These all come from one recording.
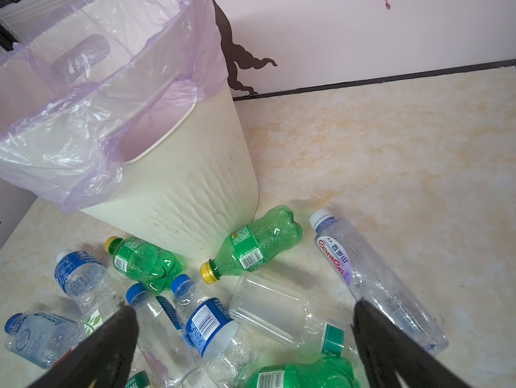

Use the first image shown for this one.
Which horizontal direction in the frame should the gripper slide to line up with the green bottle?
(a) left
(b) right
(a)
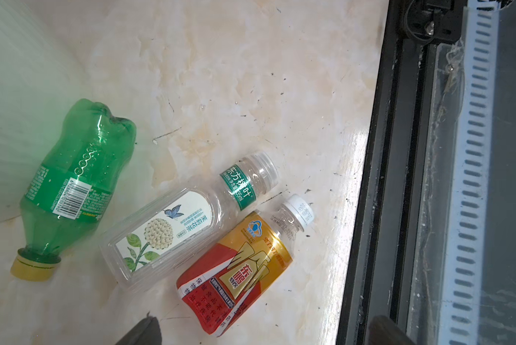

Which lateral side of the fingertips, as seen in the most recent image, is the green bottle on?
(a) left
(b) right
(a)
